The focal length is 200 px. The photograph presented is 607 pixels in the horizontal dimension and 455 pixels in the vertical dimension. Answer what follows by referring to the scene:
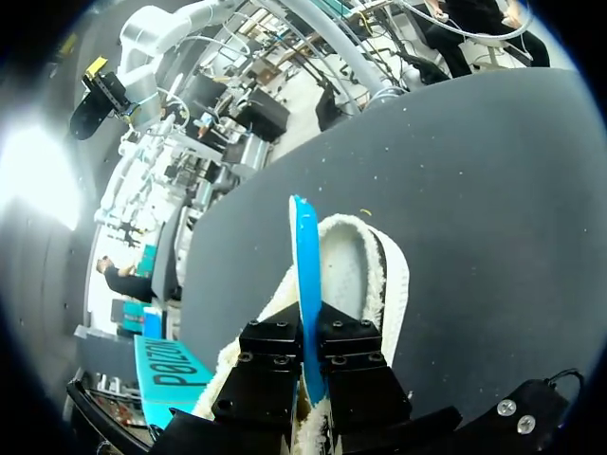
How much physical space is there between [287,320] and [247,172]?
1983 millimetres

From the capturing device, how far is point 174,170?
9.128ft

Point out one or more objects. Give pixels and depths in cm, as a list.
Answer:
- blue insole (305, 275): 9.4 cm

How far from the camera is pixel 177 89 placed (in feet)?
10.036

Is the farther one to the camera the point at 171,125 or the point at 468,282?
the point at 171,125

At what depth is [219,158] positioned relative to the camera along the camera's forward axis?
1.966 metres

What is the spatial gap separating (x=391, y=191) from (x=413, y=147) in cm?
5.4

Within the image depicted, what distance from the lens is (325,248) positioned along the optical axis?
0.140 metres

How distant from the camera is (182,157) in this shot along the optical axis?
8.856 feet

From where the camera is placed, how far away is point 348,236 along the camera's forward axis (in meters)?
0.138

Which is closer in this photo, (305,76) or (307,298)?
(307,298)

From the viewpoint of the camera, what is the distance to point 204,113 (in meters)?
1.719

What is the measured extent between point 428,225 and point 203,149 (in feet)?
7.329

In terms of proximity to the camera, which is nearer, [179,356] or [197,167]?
[179,356]

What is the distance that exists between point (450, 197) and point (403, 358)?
0.133m

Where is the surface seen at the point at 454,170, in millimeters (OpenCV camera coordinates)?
(125, -54, 133)

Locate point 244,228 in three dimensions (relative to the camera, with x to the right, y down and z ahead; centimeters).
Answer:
(-11.3, -0.7, 33.8)

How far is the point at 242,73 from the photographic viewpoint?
2954mm
